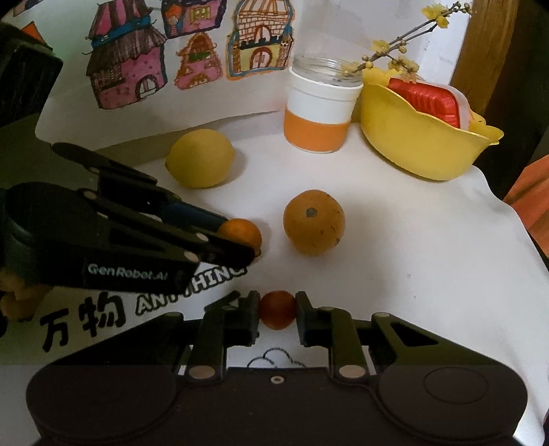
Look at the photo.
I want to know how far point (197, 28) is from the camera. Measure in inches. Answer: Approximately 6.6in.
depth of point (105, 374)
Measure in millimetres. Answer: Somewhere near 46mm.
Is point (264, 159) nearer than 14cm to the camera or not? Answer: no
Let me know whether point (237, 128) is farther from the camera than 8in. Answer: yes
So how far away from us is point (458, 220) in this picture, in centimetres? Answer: It's roughly 25.1cm from the lens.
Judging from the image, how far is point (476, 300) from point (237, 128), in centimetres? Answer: That's roughly 32.2cm.
